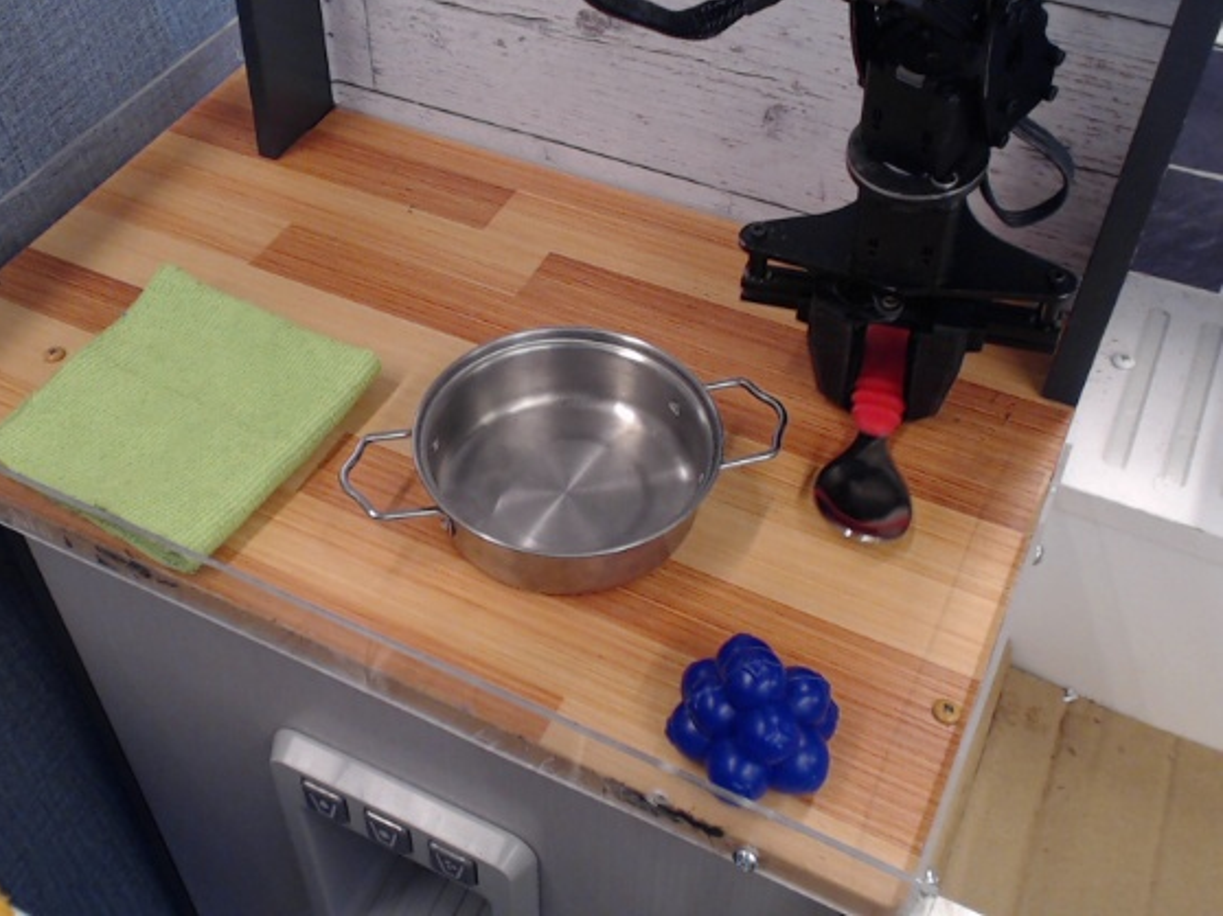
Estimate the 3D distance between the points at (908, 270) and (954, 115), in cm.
6.4
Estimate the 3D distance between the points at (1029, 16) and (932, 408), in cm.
15.0
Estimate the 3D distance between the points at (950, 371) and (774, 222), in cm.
7.5
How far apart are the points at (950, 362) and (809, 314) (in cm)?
4.7
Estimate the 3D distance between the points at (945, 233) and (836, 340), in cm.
5.9
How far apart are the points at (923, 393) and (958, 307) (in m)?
0.04
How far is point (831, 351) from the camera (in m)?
0.45
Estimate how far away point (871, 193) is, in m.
0.39
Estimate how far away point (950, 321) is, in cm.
42.3
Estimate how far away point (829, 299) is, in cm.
43.5
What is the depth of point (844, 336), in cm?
43.8
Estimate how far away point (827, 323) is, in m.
0.44
